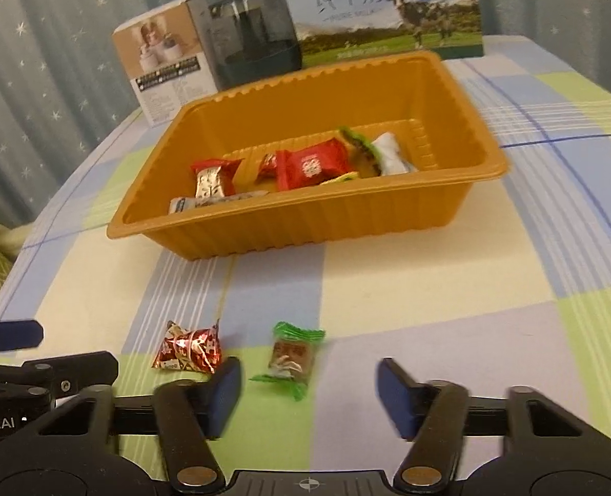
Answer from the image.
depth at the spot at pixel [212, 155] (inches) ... 15.8
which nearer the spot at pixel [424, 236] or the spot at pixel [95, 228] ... spot at pixel [424, 236]
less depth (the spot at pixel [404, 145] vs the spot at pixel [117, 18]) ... spot at pixel [404, 145]
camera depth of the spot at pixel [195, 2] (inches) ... 19.5
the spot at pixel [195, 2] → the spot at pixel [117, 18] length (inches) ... 11.6
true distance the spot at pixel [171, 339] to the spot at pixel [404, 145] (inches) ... 10.2
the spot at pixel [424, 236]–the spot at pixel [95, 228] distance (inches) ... 13.9
